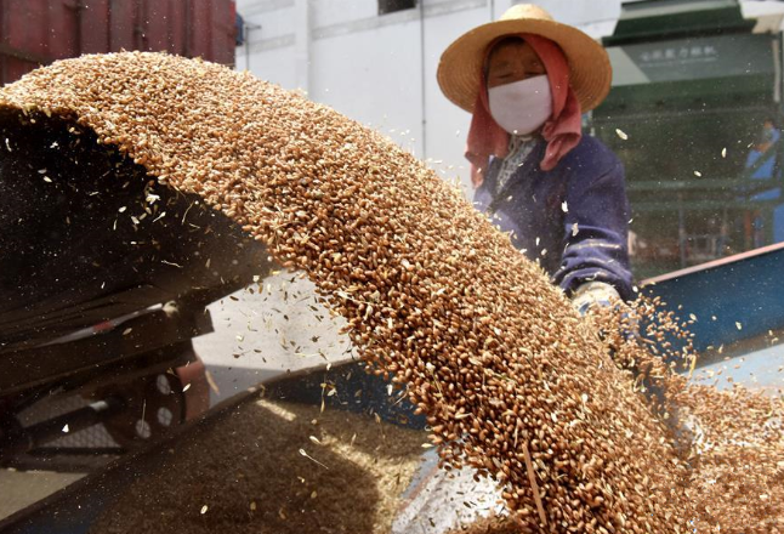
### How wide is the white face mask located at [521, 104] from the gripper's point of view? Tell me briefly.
That'd be about 0.15 m.

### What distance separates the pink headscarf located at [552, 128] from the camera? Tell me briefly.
I'd say 1.54 m.

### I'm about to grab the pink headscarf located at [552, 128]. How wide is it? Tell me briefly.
Around 0.28 m across.

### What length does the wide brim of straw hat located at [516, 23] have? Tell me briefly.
About 0.41 m.

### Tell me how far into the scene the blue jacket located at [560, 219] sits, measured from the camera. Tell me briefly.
1.54 m or so.

